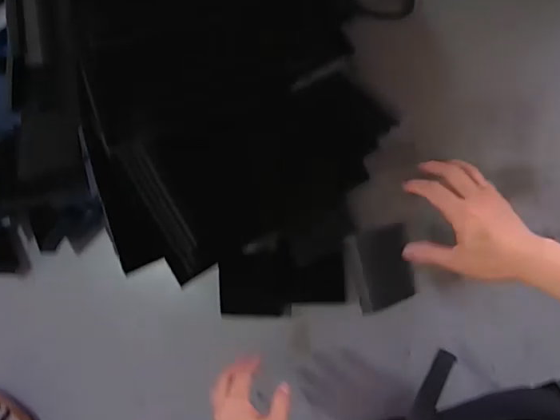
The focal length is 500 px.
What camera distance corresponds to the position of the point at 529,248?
0.40 meters

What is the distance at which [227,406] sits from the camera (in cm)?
46.6

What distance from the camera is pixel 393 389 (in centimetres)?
57.2

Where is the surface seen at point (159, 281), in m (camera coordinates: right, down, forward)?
(-0.173, 0.097, 0.682)

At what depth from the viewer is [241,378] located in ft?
1.63

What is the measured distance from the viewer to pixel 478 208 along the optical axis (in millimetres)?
437

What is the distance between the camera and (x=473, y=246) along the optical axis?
0.42 meters

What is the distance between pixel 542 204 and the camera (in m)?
0.54

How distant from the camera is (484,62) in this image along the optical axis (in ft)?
1.93

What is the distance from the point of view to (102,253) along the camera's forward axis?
0.71 m
